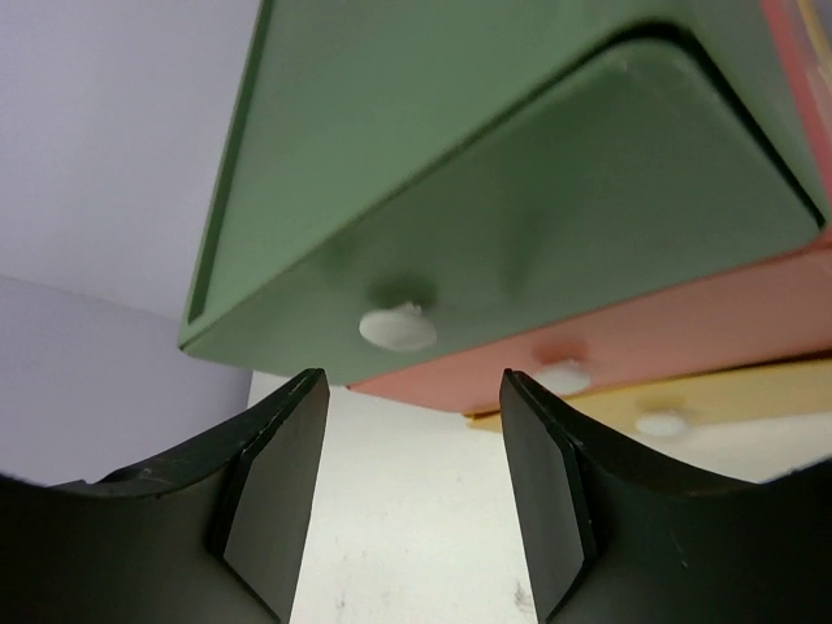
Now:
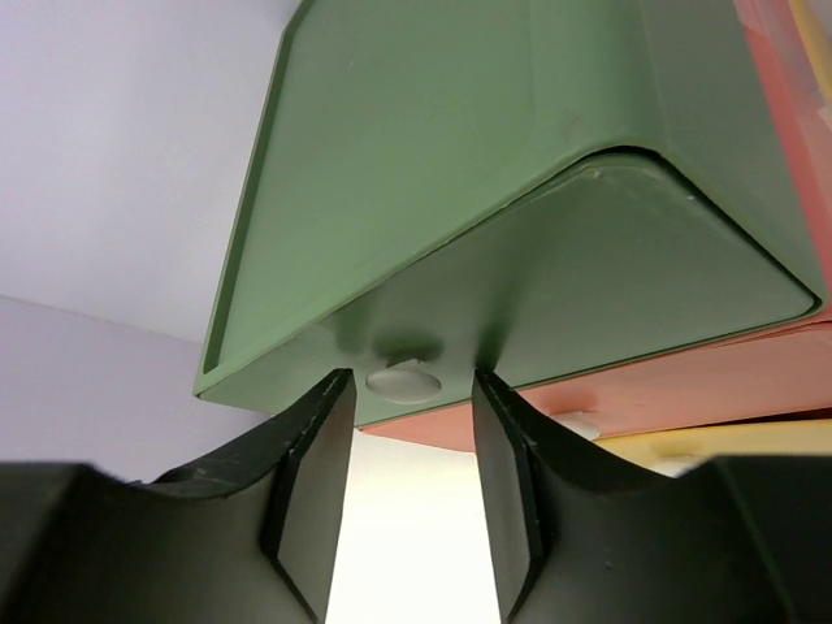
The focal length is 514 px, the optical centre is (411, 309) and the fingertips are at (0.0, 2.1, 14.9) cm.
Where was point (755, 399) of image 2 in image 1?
[753, 341]
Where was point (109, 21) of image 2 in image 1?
out of view
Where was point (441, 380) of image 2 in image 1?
[437, 326]
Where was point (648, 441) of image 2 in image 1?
[634, 395]
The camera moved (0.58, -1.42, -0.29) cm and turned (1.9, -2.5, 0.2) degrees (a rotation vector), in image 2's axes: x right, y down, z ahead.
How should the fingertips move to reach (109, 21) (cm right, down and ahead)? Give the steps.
Same point in image 1: out of view, so can't triangulate
Depth by eye ≈ 26.4 cm
Right of the camera ≈ -15.7 cm
Down from the camera ≈ -15.1 cm
From the fingertips = (right, down, depth) − fingertips = (-15.7, -15.1, 26.4) − (0.0, 2.1, 14.9) = (-15.7, -17.2, 11.5) cm
If I closed now, would that point be between the fingertips? no
